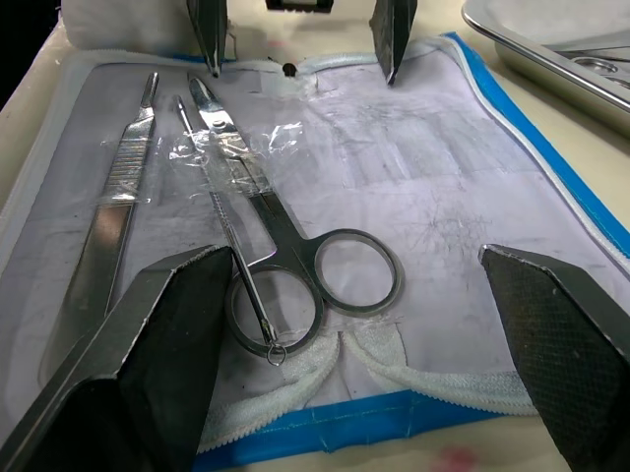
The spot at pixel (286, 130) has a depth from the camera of 0.140 metres.
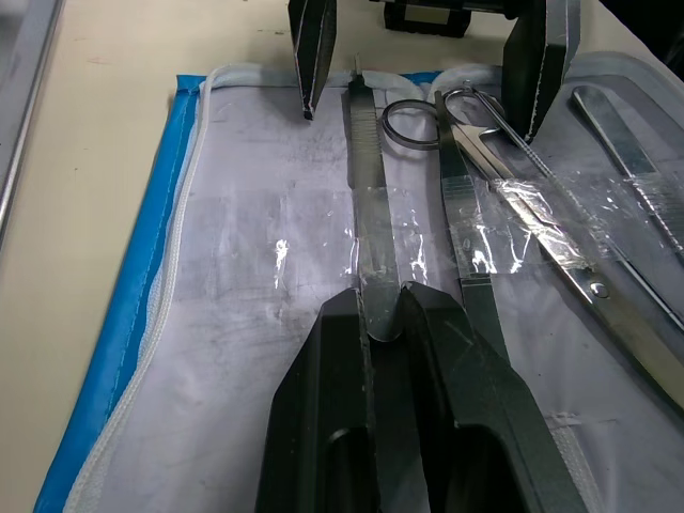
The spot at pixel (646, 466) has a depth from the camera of 0.083 metres.
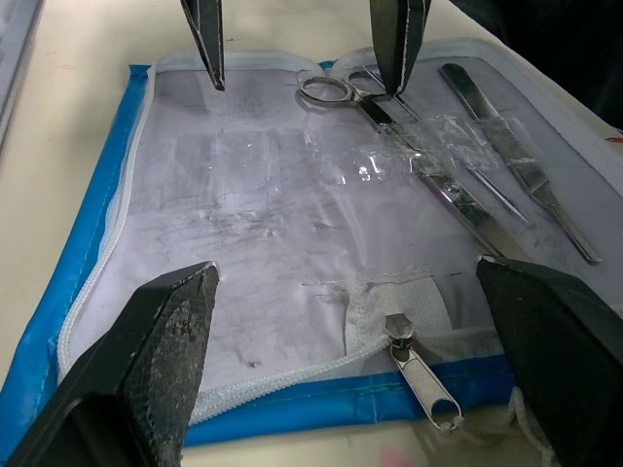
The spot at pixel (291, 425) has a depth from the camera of 0.086 metres.
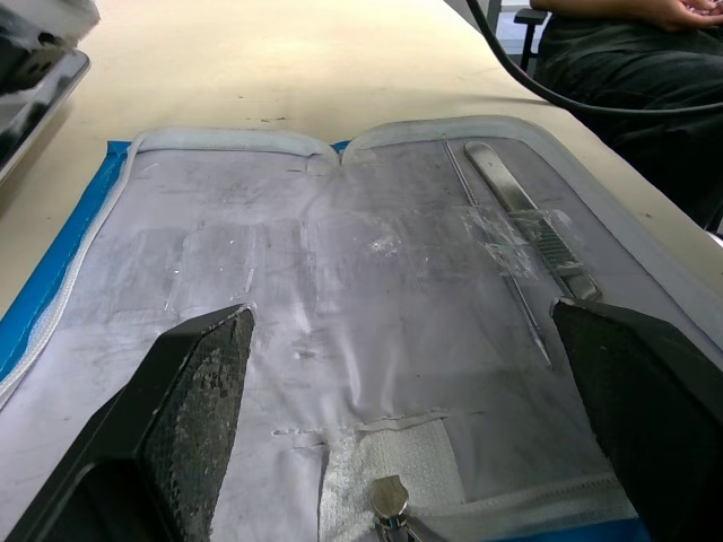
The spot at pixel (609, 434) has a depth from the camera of 0.079 metres.
